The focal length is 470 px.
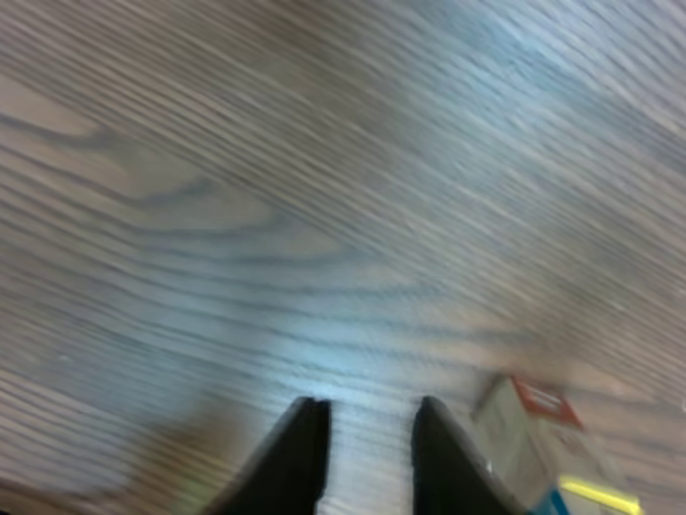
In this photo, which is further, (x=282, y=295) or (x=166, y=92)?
(x=282, y=295)

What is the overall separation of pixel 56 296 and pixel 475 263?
0.17 metres

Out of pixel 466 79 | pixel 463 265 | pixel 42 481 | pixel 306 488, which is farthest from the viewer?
pixel 42 481

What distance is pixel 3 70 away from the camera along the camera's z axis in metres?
0.16

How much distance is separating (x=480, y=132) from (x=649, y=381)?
0.13m

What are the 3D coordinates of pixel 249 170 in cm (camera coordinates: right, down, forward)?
(-3.4, -3.2, 17.1)

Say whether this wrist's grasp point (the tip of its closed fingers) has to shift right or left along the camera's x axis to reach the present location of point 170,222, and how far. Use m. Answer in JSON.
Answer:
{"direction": "left", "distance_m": 0.067}

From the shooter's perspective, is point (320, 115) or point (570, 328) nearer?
point (320, 115)

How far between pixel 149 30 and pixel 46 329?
12.8 centimetres

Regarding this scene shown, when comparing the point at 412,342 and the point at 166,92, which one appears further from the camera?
the point at 412,342

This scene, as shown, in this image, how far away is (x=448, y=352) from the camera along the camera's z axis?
19.4cm

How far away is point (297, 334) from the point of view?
0.19 m

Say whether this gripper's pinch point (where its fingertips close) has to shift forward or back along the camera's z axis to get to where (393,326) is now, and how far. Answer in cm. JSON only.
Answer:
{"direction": "forward", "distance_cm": 9.6}

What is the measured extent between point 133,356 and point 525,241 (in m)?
0.17

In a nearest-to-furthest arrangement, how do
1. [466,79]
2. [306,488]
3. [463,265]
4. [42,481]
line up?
1. [306,488]
2. [466,79]
3. [463,265]
4. [42,481]

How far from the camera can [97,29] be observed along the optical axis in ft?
0.51

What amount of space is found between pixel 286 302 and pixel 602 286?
0.415ft

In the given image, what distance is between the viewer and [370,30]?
15.3 centimetres

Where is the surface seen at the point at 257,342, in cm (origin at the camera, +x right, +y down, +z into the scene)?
(-3.5, 3.6, 19.5)

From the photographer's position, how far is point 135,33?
0.513 ft

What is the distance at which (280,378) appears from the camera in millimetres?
201

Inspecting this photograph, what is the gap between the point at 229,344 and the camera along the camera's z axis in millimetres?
196

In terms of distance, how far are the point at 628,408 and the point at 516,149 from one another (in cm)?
12.9

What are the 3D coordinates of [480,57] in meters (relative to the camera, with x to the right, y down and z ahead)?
(0.047, -0.067, 0.155)

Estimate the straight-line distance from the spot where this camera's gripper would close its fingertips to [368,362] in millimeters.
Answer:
103

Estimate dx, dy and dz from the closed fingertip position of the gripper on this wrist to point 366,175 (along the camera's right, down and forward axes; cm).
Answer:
(0.7, -6.4, 7.5)

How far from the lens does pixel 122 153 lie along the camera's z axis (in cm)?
17.0
